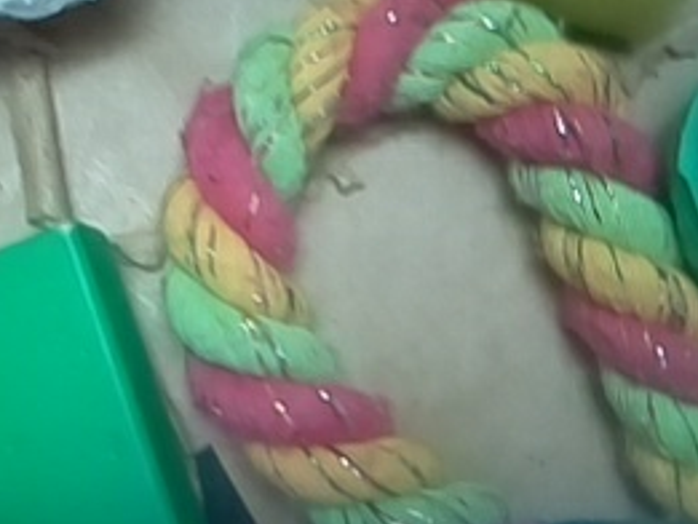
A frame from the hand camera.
deeper of the surface at <30, 143> and the surface at <153, 487>: The surface at <30, 143>
farthest of the surface at <359, 148> and the surface at <461, 509>: The surface at <359, 148>
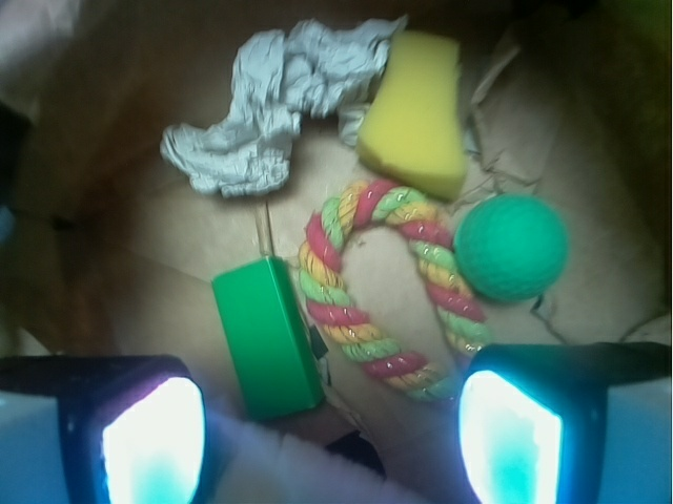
deeper of the surface at <425, 80> and the surface at <506, 86>: The surface at <506, 86>
farthest of the surface at <166, 142> and the surface at <17, 102>: The surface at <166, 142>
